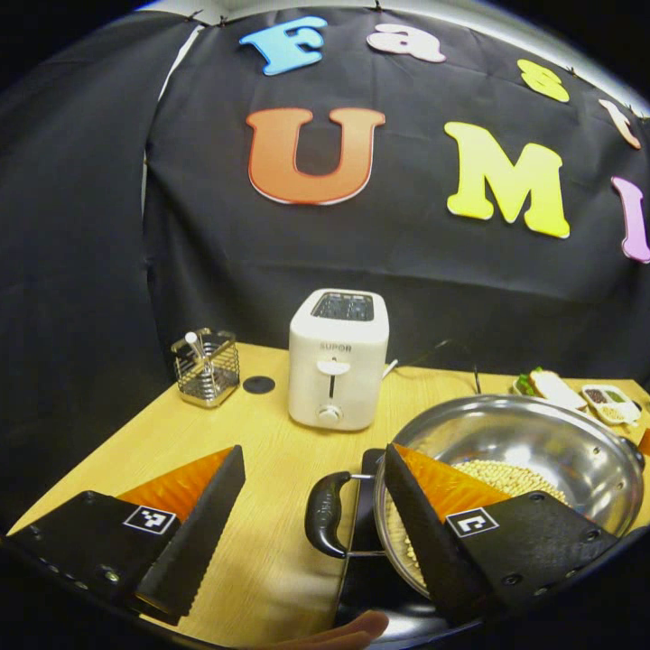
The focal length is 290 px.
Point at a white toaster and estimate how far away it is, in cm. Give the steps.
Position in the image: (340, 328)
Edges: (290, 354), (384, 363)
Apparent span = sqrt((384 - 290)^2 + (363 - 354)^2) = 94 px
Actual span ≈ 10.3 cm
Depth = focal length * actual span / apparent span = 290 * 10.3 / 94 = 31.8 cm
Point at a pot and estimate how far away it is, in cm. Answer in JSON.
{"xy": [517, 430], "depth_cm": 25.1}
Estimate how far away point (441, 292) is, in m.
0.571
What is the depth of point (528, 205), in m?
0.491
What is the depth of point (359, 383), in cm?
31.0
